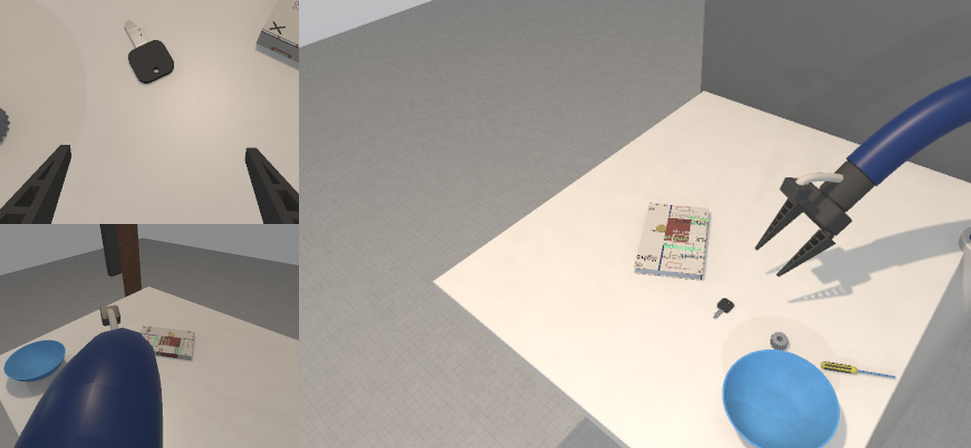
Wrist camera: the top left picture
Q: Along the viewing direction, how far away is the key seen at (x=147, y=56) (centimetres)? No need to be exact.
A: about 23 centimetres
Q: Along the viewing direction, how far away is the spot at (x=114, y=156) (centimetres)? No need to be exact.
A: about 21 centimetres
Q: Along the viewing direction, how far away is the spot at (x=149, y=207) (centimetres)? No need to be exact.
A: about 20 centimetres
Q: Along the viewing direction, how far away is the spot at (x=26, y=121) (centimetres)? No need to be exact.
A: about 22 centimetres
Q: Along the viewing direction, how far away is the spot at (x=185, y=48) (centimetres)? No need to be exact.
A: about 23 centimetres
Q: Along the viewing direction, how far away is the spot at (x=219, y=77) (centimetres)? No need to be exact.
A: about 22 centimetres
